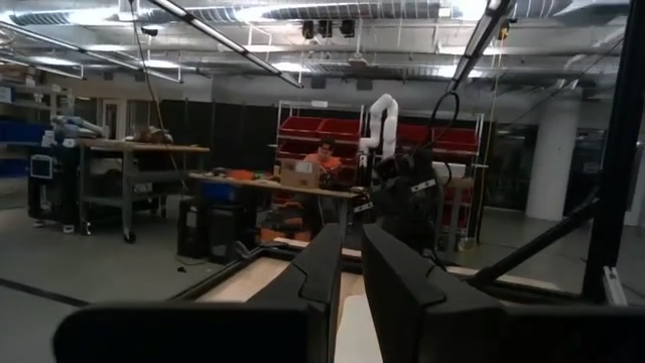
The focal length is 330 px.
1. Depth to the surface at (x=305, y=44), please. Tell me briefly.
Estimated at 4.86 metres.
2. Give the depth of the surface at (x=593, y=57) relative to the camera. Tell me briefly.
I'd estimate 4.10 metres.
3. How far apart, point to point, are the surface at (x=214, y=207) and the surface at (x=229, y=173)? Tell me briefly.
Close to 0.39 metres.
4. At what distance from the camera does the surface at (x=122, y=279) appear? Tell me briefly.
Maybe 2.68 metres.
